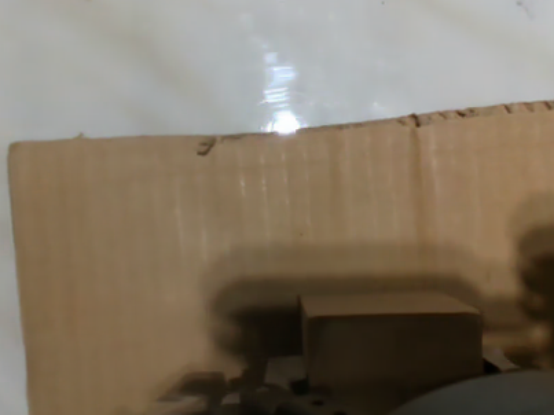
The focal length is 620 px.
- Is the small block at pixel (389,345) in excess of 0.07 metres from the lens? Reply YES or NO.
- YES
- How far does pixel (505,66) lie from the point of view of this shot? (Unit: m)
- roughly 0.235 metres
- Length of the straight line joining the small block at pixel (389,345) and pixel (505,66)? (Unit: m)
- roughly 0.129 metres
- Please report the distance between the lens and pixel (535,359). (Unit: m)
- roughly 0.229 metres
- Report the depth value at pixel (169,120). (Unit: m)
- roughly 0.234 metres
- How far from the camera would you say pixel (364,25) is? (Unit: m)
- roughly 0.235 metres
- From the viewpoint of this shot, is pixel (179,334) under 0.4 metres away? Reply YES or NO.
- YES
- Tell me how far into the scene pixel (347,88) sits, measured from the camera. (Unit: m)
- roughly 0.234 metres
